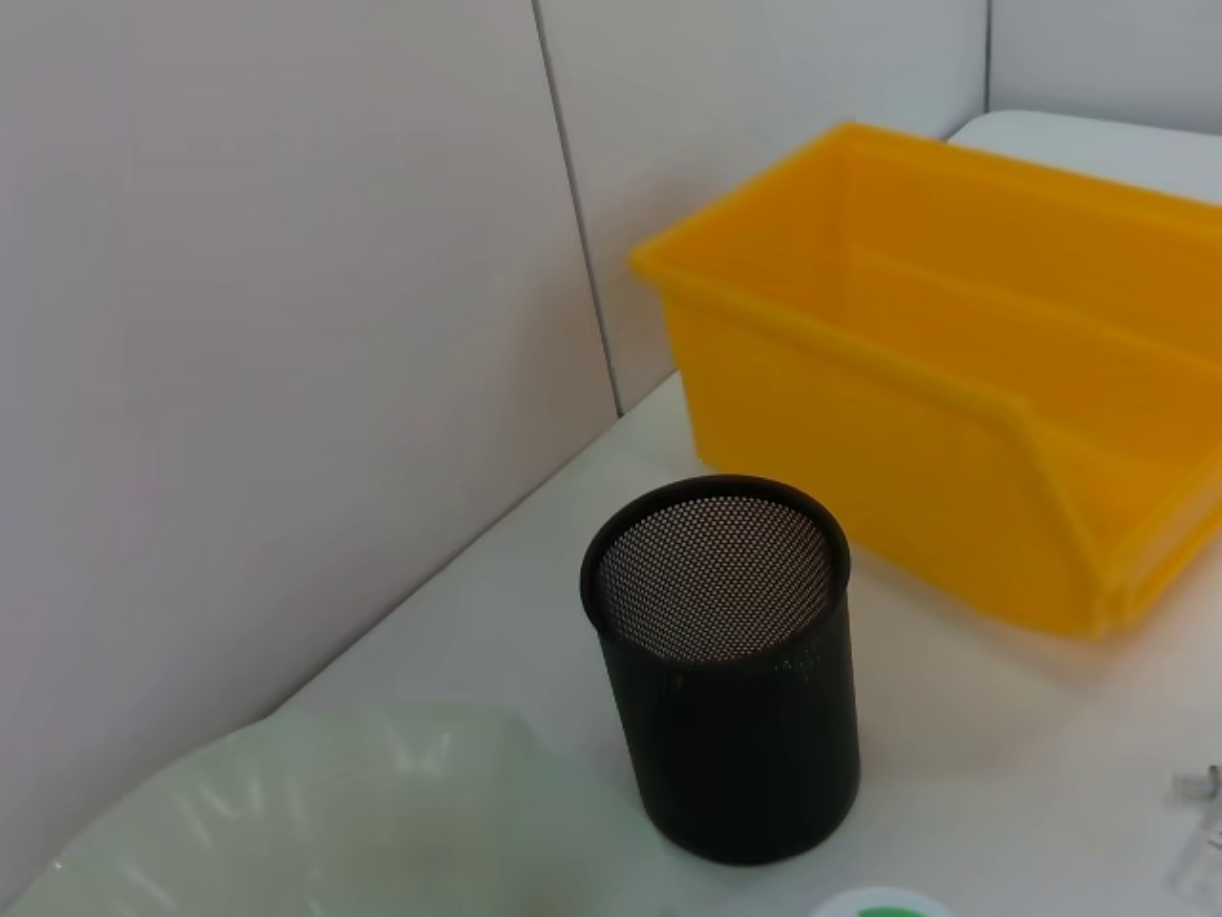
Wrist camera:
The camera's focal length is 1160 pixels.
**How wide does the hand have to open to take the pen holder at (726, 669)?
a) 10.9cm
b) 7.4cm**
b) 7.4cm

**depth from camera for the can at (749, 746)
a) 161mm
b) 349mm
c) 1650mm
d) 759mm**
b) 349mm

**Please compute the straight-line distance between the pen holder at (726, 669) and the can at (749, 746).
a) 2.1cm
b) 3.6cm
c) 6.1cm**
b) 3.6cm

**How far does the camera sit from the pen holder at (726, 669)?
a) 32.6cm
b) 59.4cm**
a) 32.6cm

